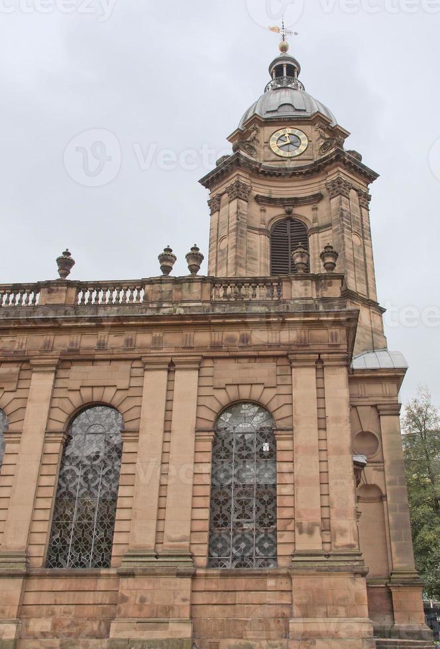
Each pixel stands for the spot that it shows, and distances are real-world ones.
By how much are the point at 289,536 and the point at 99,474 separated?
526 cm

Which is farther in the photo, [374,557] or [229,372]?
[374,557]

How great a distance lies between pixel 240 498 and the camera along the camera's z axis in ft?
55.6

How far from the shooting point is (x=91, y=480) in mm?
17562

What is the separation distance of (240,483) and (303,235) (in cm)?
1502

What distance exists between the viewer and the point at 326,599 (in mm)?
15180

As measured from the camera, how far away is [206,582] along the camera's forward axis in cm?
1580

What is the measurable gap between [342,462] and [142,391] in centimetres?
568

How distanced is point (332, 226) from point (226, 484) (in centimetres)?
1496

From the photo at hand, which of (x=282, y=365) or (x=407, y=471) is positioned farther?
(x=407, y=471)

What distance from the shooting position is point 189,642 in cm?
1507

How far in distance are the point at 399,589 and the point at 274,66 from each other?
99.4ft

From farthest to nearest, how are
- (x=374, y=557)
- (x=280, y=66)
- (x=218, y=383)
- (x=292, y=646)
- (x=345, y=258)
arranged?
(x=280, y=66)
(x=345, y=258)
(x=374, y=557)
(x=218, y=383)
(x=292, y=646)

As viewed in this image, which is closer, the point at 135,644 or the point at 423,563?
the point at 135,644

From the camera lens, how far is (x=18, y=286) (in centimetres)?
2023

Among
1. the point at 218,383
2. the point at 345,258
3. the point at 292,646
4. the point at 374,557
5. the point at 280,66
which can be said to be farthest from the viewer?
the point at 280,66

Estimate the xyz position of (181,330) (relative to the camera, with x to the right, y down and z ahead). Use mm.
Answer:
(-1090, 177, 18719)

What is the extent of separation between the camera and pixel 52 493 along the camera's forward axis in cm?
1723

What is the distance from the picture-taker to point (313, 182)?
1197 inches

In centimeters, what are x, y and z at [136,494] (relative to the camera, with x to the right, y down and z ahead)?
(-212, 430, 1683)

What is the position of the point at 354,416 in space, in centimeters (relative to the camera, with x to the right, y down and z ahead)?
(483, 330, 2395)

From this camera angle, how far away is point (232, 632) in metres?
15.2

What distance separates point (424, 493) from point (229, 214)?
15218 mm
